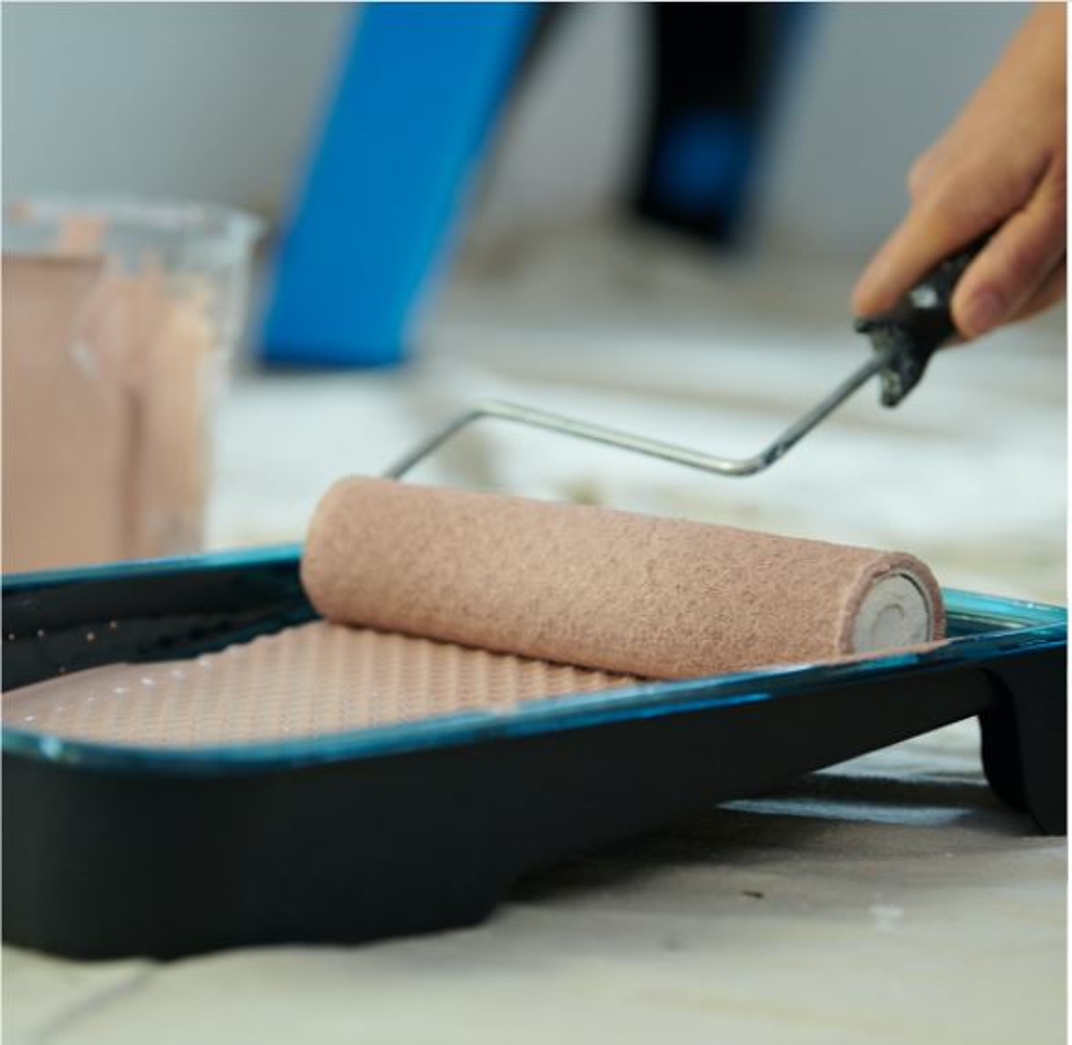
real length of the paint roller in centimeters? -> 18.9
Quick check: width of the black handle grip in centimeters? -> 2.4
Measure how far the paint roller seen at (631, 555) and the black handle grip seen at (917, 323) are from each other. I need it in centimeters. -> 19.3
